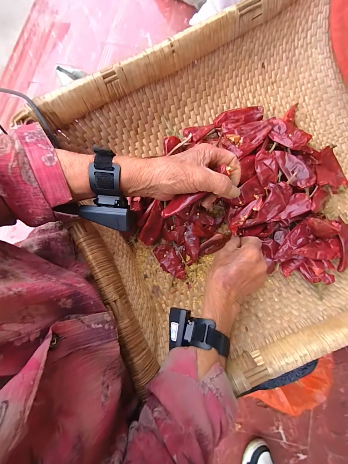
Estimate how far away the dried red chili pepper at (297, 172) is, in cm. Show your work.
Edges: (273, 150), (309, 186)
Physical size: about 8.4 cm
Size in the image = sqrt((309 - 273)^2 + (186 - 150)^2) = 51 px
Focal length: about 210 px
Distance = focal length * physical size / size in the image = 210 * 8.4 / 51 = 34.6 cm
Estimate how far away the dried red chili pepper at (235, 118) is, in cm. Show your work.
Edges: (212, 122), (263, 113)
Physical size: about 9.1 cm
Size in the image = sqrt((263 - 212)^2 + (122 - 113)^2) = 52 px
Distance = focal length * physical size / size in the image = 210 * 9.1 / 52 = 36.8 cm
